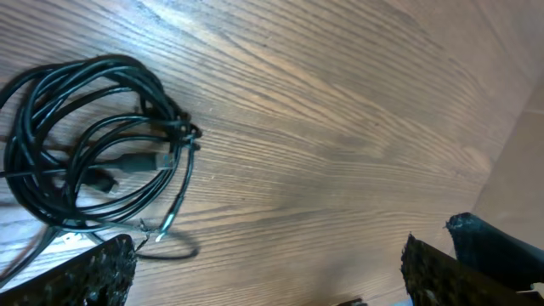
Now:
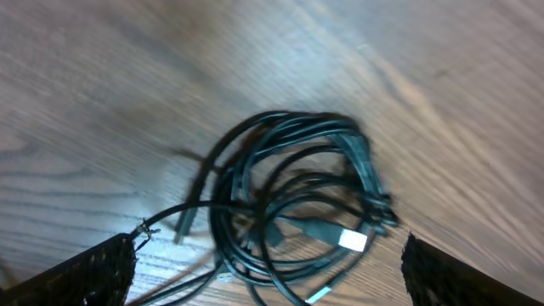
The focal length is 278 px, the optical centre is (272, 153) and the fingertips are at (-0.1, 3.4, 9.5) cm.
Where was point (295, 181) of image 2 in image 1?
[96, 129]
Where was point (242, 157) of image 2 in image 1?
[19, 123]
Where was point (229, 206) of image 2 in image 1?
[30, 171]
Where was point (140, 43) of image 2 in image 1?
out of view
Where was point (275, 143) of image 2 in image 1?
[53, 98]
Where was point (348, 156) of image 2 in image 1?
[139, 92]
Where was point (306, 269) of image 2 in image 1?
[136, 202]
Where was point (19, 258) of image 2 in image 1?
out of view
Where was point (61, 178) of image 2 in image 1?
out of view
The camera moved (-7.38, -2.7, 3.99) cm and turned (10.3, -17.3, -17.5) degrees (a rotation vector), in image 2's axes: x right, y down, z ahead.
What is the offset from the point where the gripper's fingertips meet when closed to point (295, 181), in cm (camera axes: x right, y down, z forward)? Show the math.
Same point in image 1: (96, 129)
Lens distortion: small
With the camera's turn undone = (96, 129) rotated by (-10.3, 17.3, 17.5) degrees = (203, 145)
Disparity in x = 203 − 295 = -92 px
Pixels from centre = 203 − 272 = -69 px
Depth = (focal length × move right − pixels from centre × move ahead) ÷ disparity = (278 × (-7.38) − (-69) × 3.99) ÷ (-92) = (-2051.64 − (-275.31)) ÷ (-92) = -1776.33 ÷ (-92) = 19.3 cm
Right of the camera = (x − centre x) × depth ÷ focal length = (295 − 272) × 19.3 ÷ 278 = 1.6 cm
Down from the camera = (y − centre y) × depth ÷ focal length = (181 − 153) × 19.3 ÷ 278 = 1.9 cm
Offset = (right, down, depth) − fingertips = (1.6, 1.9, 19.3) − (-0.1, 3.4, 9.5) = (1.7, -1.5, 9.8) cm
Between the fingers? no
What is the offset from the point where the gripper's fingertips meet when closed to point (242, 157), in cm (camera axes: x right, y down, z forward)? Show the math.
Same point in image 1: (19, 123)
Lens distortion: small
With the camera's turn undone = (19, 123) rotated by (-10.3, 17.3, 17.5) degrees = (154, 125)
Disparity in x = 154 − 242 = -88 px
Pixels from centre = 154 − 272 = -118 px
Depth = (focal length × move right − pixels from centre × move ahead) ÷ disparity = (278 × (-7.38) − (-118) × 3.99) ÷ (-88) = (-2051.64 − (-470.82)) ÷ (-88) = -1580.82 ÷ (-88) = 18.0 cm
Right of the camera = (x − centre x) × depth ÷ focal length = (242 − 272) × 18.0 ÷ 278 = -1.9 cm
Down from the camera = (y − centre y) × depth ÷ focal length = (157 − 153) × 18.0 ÷ 278 = 0.3 cm
Offset = (right, down, depth) − fingertips = (-1.9, 0.3, 18.0) − (-0.1, 3.4, 9.5) = (-1.8, -3.1, 8.5) cm
Between the fingers? no
